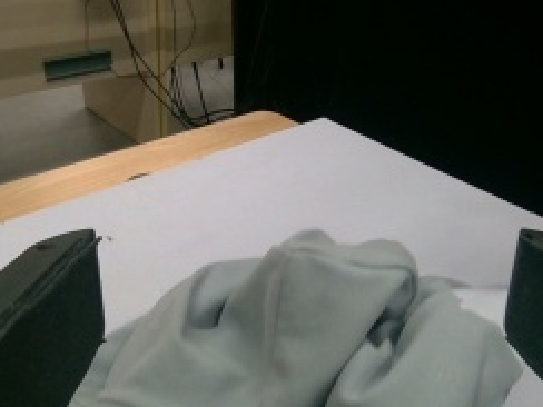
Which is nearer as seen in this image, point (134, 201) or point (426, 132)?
point (134, 201)

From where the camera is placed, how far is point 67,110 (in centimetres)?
201.0

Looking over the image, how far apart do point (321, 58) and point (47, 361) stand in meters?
1.149

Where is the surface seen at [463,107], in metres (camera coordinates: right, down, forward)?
(0.357, -0.177, 0.919)

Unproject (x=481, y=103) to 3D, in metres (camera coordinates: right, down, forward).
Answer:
(0.376, -0.179, 0.888)

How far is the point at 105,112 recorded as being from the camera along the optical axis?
1894 mm

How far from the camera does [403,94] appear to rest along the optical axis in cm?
101.0

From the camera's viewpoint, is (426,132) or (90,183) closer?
(90,183)

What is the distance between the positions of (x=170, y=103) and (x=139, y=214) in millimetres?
1324

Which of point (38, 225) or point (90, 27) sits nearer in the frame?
point (38, 225)

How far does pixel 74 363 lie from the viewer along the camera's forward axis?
7.5 centimetres

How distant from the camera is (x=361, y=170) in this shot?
1.690 ft

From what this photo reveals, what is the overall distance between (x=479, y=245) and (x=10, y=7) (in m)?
1.298

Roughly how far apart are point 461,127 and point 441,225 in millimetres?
564

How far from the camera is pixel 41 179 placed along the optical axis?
488 millimetres

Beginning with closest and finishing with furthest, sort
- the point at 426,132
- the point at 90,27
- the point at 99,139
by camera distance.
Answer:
the point at 426,132 < the point at 90,27 < the point at 99,139

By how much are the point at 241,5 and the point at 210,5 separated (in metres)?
0.383

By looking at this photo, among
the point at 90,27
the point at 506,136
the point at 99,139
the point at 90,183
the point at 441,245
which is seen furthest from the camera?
the point at 99,139

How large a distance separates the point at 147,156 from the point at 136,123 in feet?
4.052

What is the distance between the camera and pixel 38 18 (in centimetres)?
129.3

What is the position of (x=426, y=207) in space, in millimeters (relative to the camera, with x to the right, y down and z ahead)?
(145, 5, 462)

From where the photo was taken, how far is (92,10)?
4.544 ft

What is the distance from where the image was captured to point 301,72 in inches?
47.73
